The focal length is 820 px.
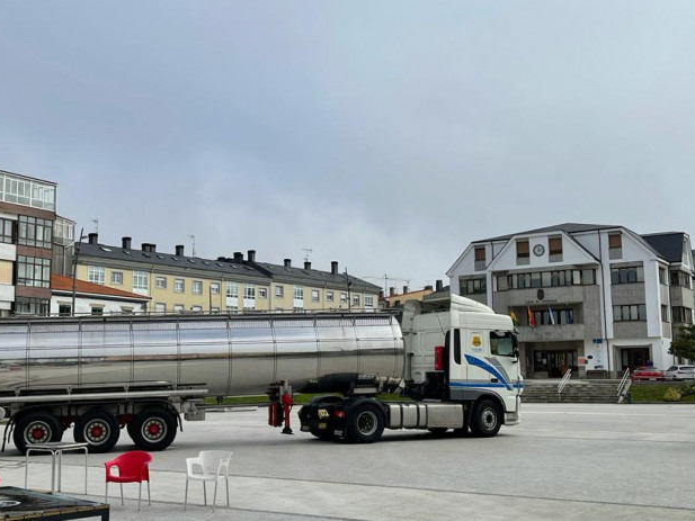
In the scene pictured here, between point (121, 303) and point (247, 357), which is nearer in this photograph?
point (247, 357)

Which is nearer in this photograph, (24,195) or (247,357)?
(247,357)

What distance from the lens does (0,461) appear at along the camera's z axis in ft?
59.2

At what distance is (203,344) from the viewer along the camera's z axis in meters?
20.6

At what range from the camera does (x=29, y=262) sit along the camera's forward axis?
6414 cm

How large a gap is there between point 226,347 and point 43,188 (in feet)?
167

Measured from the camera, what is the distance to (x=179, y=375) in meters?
20.3

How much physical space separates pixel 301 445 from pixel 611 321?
54.7 m

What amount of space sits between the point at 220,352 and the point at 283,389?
78.8 inches

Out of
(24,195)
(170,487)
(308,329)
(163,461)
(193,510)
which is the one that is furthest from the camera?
(24,195)

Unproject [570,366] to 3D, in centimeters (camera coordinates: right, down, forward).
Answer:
(1966, 934, 7245)

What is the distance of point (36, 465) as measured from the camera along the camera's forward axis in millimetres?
17470

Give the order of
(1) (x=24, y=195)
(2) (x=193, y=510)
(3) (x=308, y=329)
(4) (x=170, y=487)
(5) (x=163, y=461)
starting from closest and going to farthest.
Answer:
(2) (x=193, y=510) → (4) (x=170, y=487) → (5) (x=163, y=461) → (3) (x=308, y=329) → (1) (x=24, y=195)

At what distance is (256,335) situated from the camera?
2116 centimetres

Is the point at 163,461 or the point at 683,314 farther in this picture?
the point at 683,314

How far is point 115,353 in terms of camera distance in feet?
65.2

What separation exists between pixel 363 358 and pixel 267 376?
262cm

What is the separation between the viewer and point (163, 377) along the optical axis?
2011 centimetres

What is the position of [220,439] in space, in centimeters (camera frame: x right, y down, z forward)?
(-377, 530, 2424)

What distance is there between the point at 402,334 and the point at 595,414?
53.8 ft

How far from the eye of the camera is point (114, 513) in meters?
11.0

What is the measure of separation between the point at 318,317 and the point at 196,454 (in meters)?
4.88

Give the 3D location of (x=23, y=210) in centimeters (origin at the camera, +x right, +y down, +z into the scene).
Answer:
(-2539, -388, 6402)
